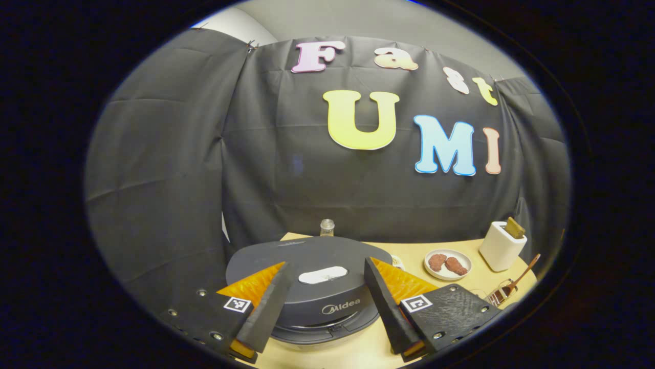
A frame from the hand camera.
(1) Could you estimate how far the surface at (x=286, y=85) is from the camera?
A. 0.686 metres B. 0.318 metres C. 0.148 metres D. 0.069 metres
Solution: A
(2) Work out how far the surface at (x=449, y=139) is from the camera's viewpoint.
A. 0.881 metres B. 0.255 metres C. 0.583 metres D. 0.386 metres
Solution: C
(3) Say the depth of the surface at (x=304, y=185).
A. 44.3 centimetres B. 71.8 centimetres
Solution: B
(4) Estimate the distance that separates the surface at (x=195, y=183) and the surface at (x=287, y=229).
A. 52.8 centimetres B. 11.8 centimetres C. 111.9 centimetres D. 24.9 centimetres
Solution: A
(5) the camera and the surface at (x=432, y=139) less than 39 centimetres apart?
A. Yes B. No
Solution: B
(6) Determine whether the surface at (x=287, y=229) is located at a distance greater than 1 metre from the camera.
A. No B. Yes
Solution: A
